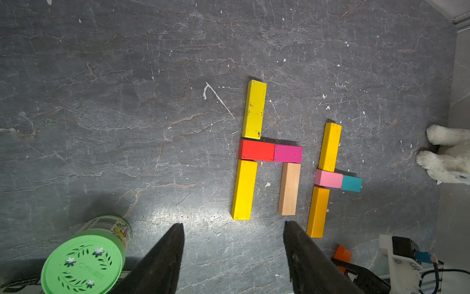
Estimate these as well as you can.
**Measure the width of the short red block at (255, 150) from the image.**
Approx. 3.0 cm

**Does the long yellow block at (243, 192) fit in 5 cm of space side to side? Reply YES or NO.**
YES

**Please report the distance between the lens and the short red block at (255, 150).**
Approx. 26.9 cm

**From the camera, how far is the teal block at (351, 183)?**
Approx. 34.7 cm

